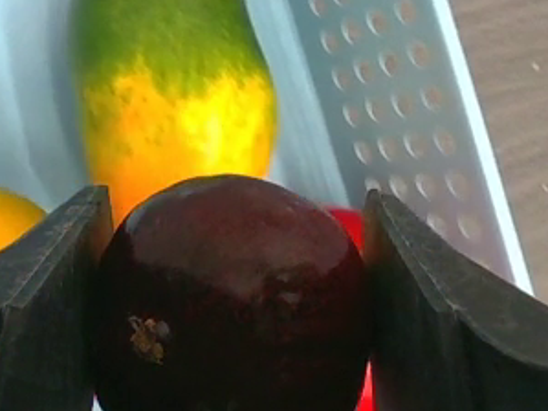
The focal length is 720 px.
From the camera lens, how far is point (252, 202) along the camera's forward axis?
0.400 feet

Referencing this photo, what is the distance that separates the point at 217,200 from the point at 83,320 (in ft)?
0.099

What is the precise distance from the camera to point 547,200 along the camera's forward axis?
0.346 meters

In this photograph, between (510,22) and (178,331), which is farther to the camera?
(510,22)

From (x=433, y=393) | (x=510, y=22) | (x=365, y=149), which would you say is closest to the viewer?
(x=433, y=393)

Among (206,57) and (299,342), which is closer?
(299,342)

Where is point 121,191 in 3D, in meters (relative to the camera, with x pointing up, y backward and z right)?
(0.004, -0.220, -0.047)

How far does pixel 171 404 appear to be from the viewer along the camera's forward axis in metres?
0.113

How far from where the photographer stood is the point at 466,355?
7.9cm

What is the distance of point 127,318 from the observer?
116 millimetres

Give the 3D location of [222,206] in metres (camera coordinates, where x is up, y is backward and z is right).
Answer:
(0.000, -0.120, -0.009)

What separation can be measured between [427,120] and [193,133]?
0.264 ft

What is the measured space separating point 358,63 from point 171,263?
165 millimetres

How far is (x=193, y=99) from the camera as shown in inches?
8.26

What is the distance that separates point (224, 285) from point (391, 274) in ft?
0.085

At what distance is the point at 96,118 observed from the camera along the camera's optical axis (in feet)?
0.712

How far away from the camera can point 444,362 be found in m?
0.087

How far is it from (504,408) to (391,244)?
4.9cm

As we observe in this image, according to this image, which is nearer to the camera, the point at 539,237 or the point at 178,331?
the point at 178,331

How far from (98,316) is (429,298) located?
0.189 ft

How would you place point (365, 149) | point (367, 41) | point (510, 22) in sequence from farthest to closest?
point (510, 22), point (365, 149), point (367, 41)

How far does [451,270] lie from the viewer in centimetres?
10.3

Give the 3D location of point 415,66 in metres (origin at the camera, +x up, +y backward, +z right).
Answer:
(0.046, -0.235, 0.046)
